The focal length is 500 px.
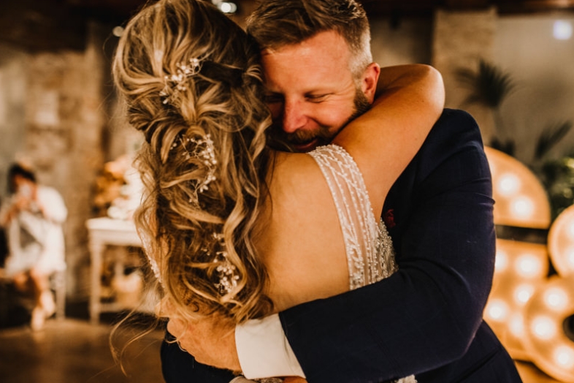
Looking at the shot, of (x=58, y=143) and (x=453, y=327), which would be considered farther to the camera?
(x=58, y=143)

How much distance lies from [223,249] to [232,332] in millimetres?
164

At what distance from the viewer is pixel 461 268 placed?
2.85 ft

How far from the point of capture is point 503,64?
594cm

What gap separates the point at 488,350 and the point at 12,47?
20.7 feet

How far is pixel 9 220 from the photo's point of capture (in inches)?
196

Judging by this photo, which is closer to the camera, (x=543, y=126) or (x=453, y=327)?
(x=453, y=327)

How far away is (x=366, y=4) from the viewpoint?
535 centimetres

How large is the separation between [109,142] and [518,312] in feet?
15.6

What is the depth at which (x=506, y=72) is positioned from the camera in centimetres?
588

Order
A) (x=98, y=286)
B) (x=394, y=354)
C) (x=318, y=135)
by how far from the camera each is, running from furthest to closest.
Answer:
(x=98, y=286) > (x=318, y=135) > (x=394, y=354)

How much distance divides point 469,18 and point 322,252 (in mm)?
4966

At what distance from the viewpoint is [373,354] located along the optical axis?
79cm

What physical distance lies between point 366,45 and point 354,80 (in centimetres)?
12

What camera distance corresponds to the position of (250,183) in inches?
33.2

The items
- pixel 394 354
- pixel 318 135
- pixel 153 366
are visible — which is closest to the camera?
pixel 394 354

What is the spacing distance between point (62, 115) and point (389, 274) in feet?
18.2

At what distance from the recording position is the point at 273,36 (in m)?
1.05

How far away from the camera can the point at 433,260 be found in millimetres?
873

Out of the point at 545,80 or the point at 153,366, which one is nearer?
the point at 153,366

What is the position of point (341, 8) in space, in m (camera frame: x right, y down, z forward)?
(0.12, -0.41, 1.13)

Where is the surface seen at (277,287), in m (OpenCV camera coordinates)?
(-0.02, 0.18, 0.93)

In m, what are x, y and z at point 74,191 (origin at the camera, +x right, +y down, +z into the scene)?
(-2.49, 0.00, 5.71)
